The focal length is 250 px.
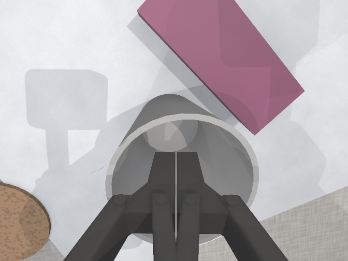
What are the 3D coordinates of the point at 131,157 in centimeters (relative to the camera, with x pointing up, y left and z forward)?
(-1.9, 2.9, 17.1)

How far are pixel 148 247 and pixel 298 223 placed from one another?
0.169 m

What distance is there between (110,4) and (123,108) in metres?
0.080

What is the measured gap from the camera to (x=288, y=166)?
0.247 meters

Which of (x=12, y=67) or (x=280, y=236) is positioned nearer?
(x=12, y=67)

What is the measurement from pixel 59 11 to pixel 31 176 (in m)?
0.143

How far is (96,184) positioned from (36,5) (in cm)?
15.4

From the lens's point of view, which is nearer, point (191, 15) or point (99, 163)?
point (191, 15)

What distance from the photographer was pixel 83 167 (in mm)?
227

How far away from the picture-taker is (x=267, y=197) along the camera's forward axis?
0.847ft

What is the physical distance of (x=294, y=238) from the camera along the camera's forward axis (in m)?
0.285

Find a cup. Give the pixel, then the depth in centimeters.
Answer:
(208, 139), 19.3 centimeters

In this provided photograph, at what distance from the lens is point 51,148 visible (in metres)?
0.217

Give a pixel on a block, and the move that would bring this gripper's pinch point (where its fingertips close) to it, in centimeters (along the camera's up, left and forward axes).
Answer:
(225,56), offset (6.5, -3.4, 4.7)

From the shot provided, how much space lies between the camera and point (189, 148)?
218 millimetres

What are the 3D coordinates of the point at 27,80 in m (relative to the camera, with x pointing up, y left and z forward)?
(0.040, 0.116, 0.196)

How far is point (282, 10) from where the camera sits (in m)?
0.195

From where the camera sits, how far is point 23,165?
0.220 metres

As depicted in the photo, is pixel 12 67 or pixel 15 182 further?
pixel 15 182
